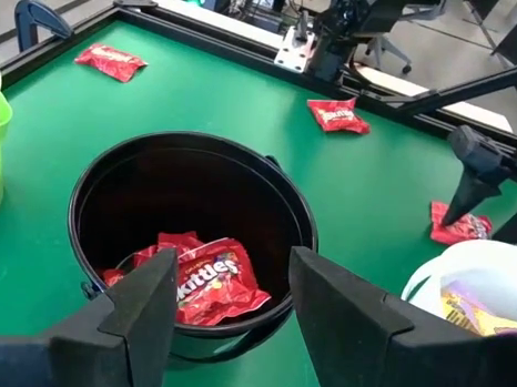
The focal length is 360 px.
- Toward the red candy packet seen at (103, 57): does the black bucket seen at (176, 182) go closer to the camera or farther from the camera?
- farther
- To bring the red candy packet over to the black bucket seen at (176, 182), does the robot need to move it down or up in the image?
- down
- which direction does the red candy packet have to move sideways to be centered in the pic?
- right
